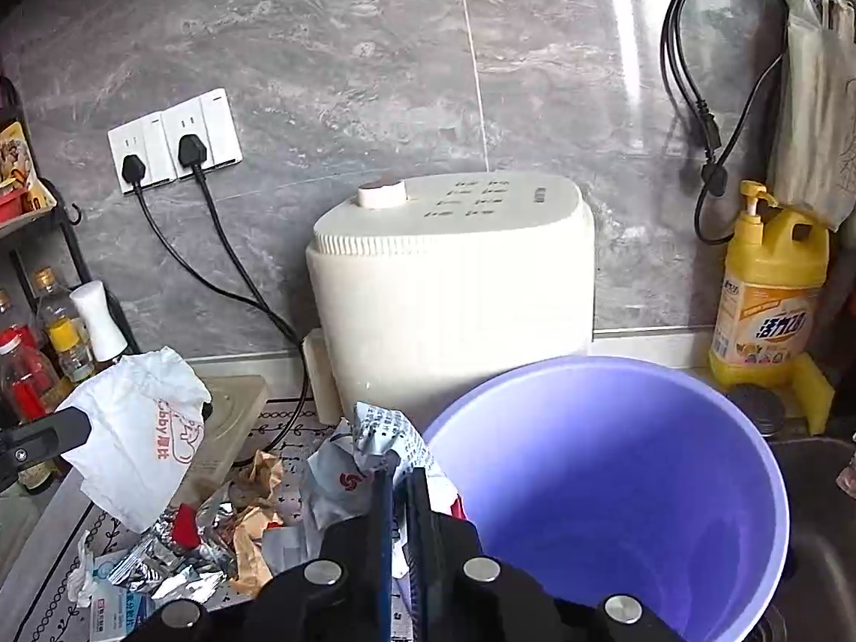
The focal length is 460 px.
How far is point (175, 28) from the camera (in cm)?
37.1
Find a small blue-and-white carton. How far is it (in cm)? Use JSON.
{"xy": [114, 613], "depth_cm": 30.9}
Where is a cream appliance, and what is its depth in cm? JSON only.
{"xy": [452, 289], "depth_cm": 26.1}
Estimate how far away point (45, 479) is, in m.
0.489
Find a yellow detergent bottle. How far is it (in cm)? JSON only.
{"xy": [768, 297], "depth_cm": 37.1}
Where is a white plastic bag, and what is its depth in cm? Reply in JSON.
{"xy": [139, 434], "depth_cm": 20.8}
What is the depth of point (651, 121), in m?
0.375
